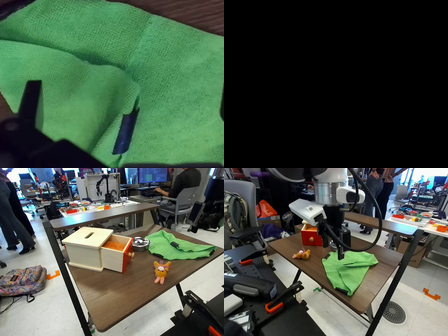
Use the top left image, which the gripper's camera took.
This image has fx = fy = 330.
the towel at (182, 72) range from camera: 11.1 inches
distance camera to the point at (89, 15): 10.2 inches
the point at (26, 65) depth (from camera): 10.6 inches
